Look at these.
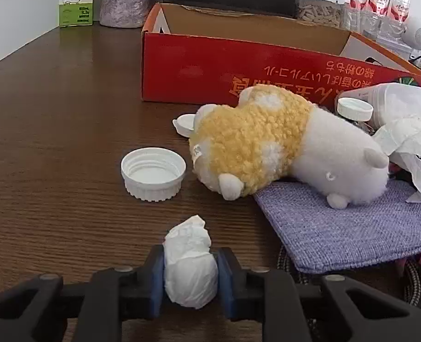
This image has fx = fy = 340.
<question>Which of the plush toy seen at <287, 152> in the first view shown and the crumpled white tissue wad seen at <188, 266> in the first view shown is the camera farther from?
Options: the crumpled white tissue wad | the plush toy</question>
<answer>the plush toy</answer>
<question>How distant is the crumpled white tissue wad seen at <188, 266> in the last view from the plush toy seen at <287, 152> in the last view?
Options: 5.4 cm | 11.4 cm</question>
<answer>11.4 cm</answer>
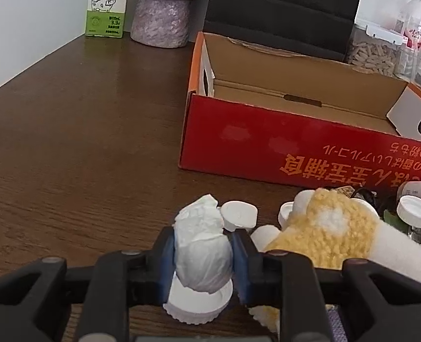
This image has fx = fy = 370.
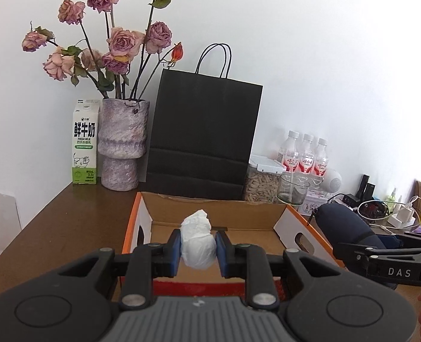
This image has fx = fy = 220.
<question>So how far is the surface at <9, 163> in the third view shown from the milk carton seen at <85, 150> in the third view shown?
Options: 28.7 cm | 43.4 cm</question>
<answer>43.4 cm</answer>
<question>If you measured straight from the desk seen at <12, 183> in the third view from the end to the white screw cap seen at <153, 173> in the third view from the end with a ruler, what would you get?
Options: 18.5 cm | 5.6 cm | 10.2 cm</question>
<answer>10.2 cm</answer>
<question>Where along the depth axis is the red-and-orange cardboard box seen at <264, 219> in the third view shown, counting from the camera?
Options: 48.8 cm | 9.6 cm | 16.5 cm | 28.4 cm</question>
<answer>48.8 cm</answer>
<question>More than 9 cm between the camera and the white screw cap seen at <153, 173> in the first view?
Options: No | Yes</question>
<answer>Yes</answer>
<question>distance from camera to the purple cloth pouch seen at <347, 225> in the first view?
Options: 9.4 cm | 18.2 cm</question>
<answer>18.2 cm</answer>
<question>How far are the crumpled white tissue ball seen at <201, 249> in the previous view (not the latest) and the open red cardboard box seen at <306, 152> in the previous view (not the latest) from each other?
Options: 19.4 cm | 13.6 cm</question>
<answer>19.4 cm</answer>
